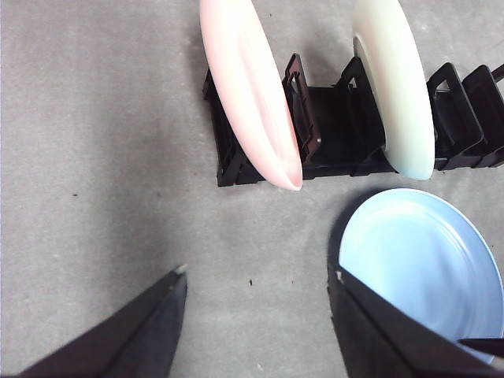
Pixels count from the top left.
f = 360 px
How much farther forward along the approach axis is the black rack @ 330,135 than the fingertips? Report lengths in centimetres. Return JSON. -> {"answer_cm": 31.4}
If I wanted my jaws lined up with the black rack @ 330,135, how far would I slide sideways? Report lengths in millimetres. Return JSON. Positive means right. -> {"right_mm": 85}
